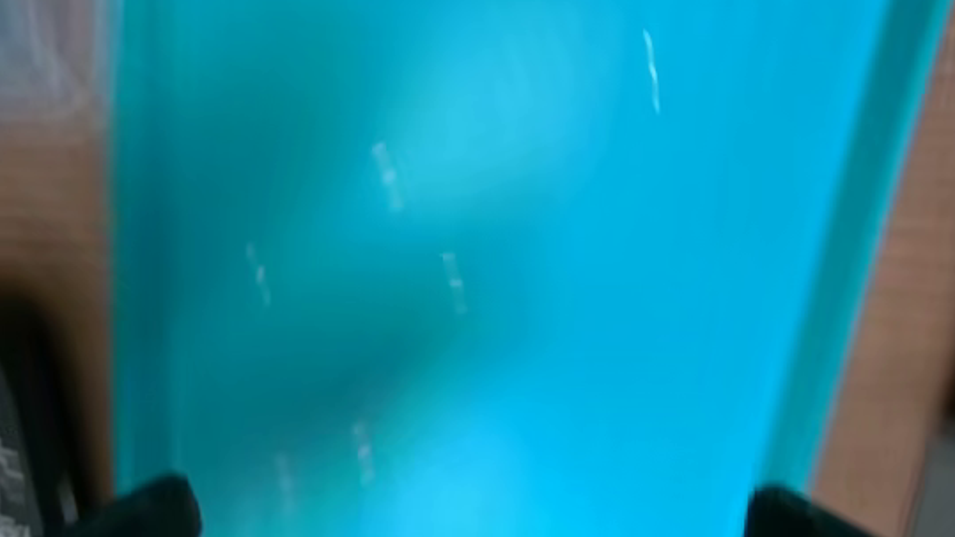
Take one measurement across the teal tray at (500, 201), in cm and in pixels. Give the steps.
Actual size ≈ 32.7 cm
Opposite edges: (114, 299), (860, 299)
Size in pixels = 860 − 114 = 746 px
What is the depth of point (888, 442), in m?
0.31
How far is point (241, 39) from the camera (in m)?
0.19
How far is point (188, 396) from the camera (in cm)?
22.7
